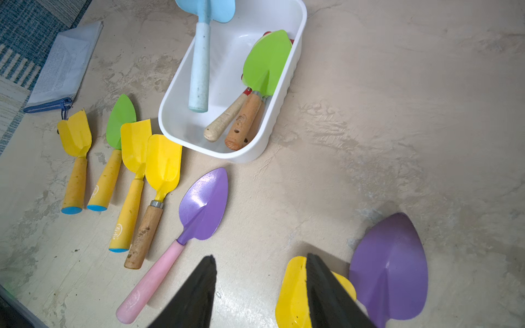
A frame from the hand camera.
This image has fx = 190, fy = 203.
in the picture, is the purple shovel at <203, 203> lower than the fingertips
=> No.
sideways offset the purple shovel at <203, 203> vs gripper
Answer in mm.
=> Left by 86 millimetres.
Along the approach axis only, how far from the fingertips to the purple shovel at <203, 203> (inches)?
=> ~6.4 inches.
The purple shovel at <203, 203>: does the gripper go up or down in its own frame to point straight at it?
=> Down.
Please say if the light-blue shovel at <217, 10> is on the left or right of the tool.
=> Left.
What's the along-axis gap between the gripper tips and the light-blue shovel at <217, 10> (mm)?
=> ~246 millimetres.
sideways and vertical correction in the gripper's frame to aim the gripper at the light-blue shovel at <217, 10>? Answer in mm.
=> Left by 59 millimetres / up by 148 millimetres.
